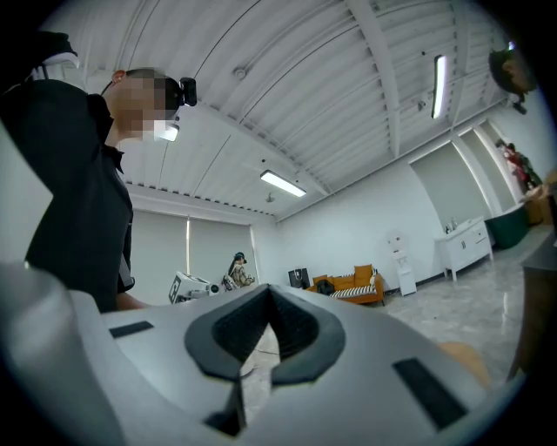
Query: What's the camera's distance to the surface at (313, 280)? Reply in plain English.
Result: 10.7 ft from the camera.
Query: What's the camera's distance to the surface at (208, 184)? Reply in plain English.
Result: 8.0 ft from the camera.
Query: What's the camera's distance to the surface at (348, 182)? Reply in plain English.
Result: 10.0 ft from the camera.
Query: What's the camera's distance to the surface at (165, 221)? Reply in plain English.
Result: 7.3 ft from the camera.
